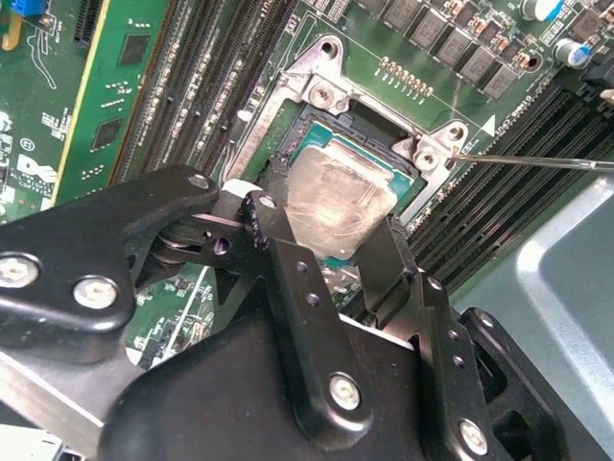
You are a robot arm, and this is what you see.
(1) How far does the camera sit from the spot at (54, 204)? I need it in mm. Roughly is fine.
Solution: 121 mm
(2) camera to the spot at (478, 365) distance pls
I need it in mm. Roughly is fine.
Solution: 105 mm
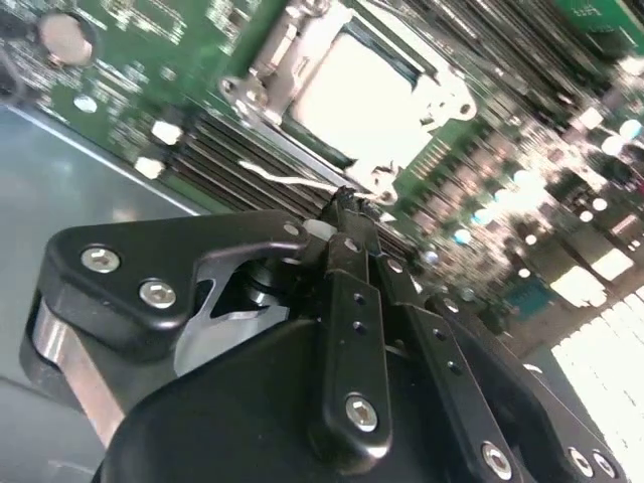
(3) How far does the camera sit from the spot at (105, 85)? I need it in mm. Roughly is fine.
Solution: 183 mm
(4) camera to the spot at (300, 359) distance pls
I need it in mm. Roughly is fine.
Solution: 76 mm
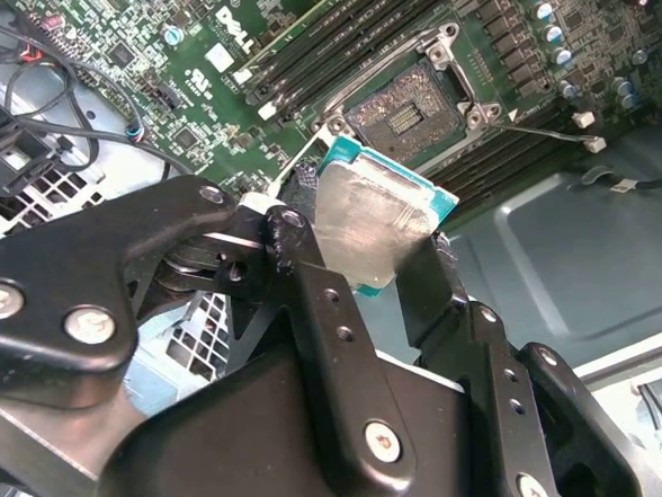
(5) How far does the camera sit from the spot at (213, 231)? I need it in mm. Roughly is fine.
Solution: 102 mm
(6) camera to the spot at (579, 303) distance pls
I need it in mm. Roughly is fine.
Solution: 224 mm
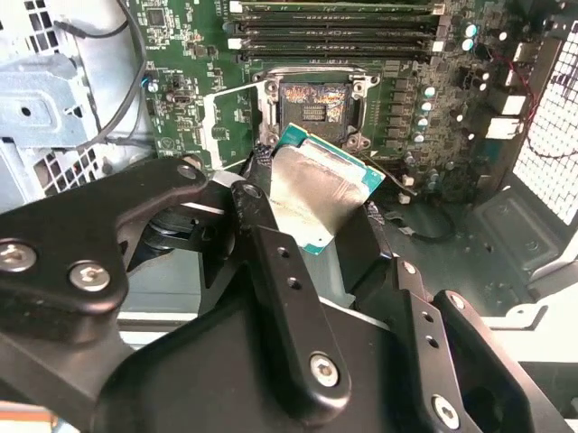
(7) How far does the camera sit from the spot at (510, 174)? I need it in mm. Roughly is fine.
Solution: 296 mm
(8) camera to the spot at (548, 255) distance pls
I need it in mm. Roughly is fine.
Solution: 230 mm
